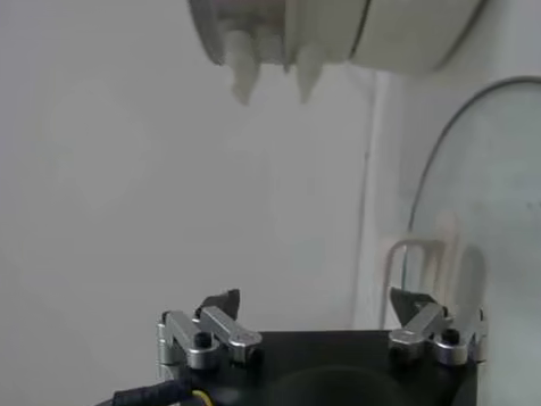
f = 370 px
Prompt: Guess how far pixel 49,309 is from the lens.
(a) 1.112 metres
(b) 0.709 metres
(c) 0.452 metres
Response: (b) 0.709 metres

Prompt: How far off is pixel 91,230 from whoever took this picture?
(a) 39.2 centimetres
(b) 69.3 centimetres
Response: (b) 69.3 centimetres

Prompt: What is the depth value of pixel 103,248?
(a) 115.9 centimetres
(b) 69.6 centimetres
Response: (b) 69.6 centimetres

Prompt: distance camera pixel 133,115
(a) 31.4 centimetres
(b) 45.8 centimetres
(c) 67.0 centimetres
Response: (c) 67.0 centimetres

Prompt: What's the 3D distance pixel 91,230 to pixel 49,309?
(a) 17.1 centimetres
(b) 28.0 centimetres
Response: (a) 17.1 centimetres

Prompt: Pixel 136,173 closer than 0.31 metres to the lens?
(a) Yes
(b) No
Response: (b) No

